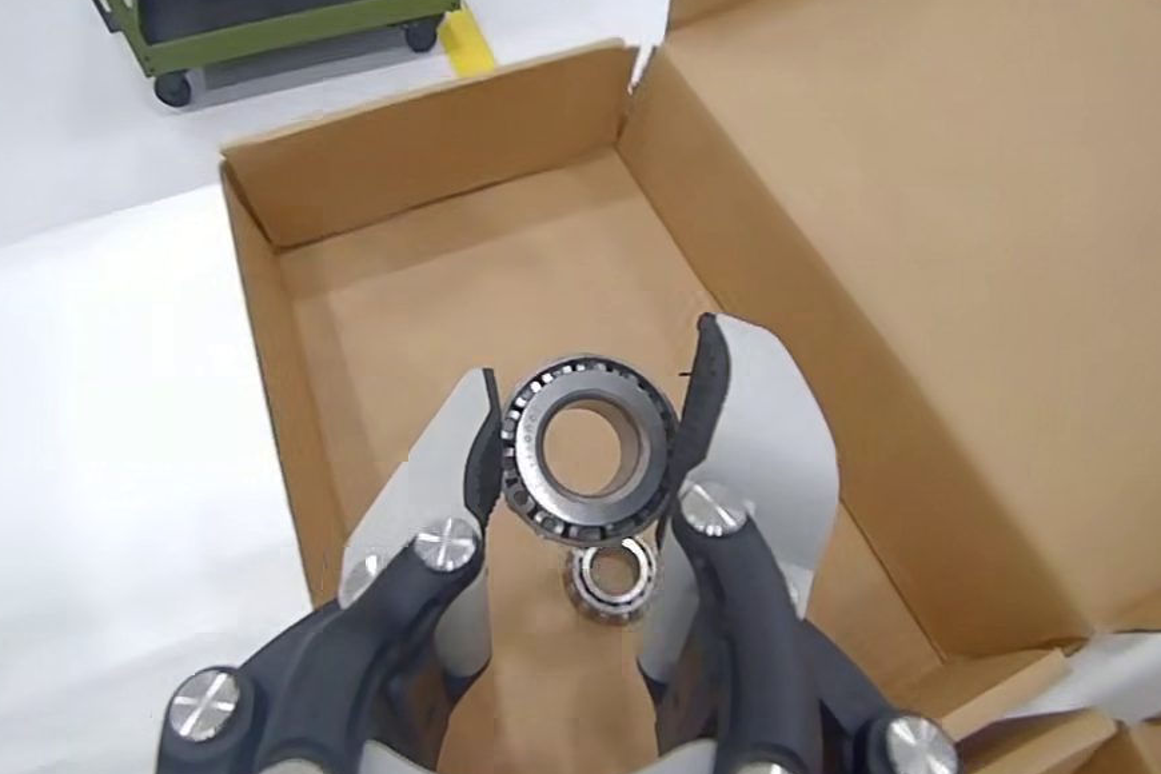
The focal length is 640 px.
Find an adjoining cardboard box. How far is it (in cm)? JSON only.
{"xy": [1068, 170], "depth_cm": 23.5}
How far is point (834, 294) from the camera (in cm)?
24.0
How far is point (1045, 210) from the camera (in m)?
0.231
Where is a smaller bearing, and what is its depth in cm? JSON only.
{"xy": [594, 601], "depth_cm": 23.2}
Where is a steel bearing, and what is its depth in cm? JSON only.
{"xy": [599, 384], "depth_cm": 12.6}
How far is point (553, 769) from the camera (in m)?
0.217
